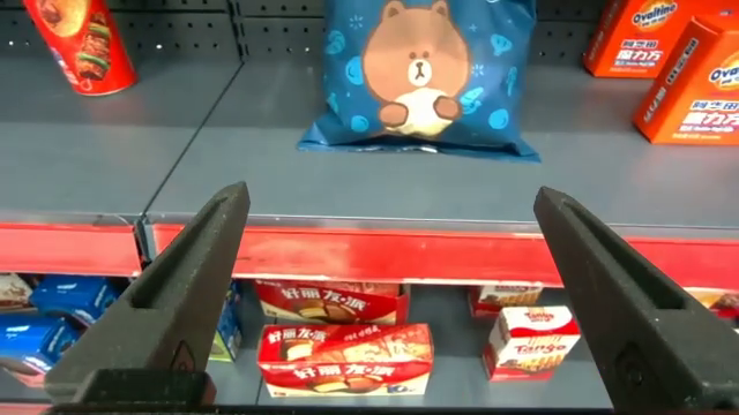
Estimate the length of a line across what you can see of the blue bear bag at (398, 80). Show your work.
Real size ≈ 17.0 cm
Edges: (323, 80), (523, 80)
Size in pixels = 523 − 323 = 200 px
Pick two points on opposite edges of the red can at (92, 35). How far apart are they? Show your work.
Real size ≈ 6.6 cm
Edges: (54, 54), (115, 24)
Size in pixels = √((115 − 54)² + (54 − 24)²) = 68 px
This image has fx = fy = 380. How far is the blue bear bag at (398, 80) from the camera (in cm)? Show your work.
Depth = focal length × real size ÷ size in pixels = 380 × 17.0 ÷ 200 = 32.3 cm
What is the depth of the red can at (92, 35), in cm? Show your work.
Depth = focal length × real size ÷ size in pixels = 380 × 6.6 ÷ 68 = 36.9 cm
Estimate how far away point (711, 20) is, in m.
0.30
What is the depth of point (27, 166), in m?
0.33
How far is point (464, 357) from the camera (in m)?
0.62
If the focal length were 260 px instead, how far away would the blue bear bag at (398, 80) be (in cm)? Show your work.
Depth = focal length × real size ÷ size in pixels = 260 × 17.0 ÷ 200 = 22.1 cm
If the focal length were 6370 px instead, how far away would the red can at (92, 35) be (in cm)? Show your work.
Depth = focal length × real size ÷ size in pixels = 6370 × 6.6 ÷ 68 = 618.3 cm
